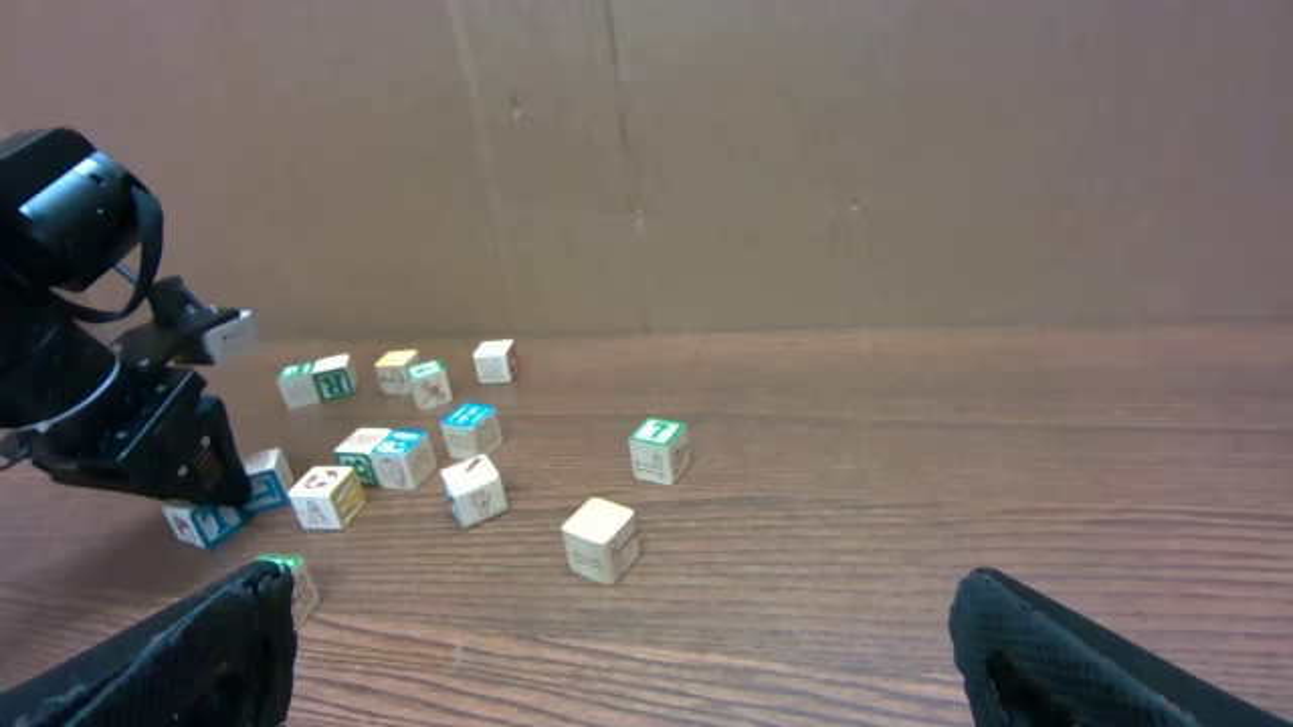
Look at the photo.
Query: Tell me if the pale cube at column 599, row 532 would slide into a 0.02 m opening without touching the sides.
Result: No
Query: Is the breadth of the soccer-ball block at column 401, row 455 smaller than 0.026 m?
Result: No
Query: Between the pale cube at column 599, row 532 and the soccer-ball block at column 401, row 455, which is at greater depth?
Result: soccer-ball block
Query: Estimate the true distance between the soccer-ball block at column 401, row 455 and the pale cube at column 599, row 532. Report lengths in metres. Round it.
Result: 0.17
